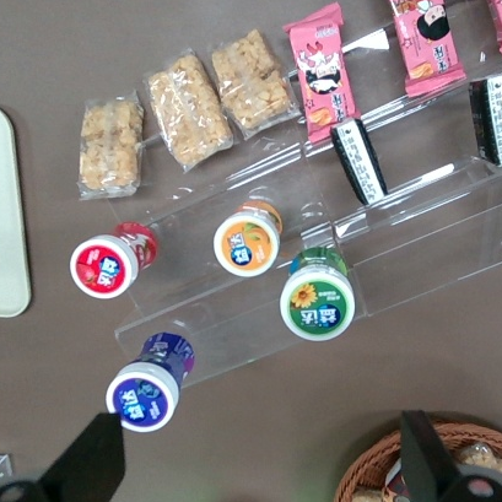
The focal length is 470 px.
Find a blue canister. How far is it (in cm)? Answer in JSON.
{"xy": [149, 388], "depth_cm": 37.1}
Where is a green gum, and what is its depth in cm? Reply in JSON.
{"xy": [318, 300], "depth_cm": 34.7}
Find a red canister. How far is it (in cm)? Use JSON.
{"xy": [107, 263], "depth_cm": 41.1}
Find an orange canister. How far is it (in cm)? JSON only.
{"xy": [248, 237], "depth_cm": 40.3}
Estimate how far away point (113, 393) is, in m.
0.372
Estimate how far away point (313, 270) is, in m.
0.351
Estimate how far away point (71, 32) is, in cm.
52.4
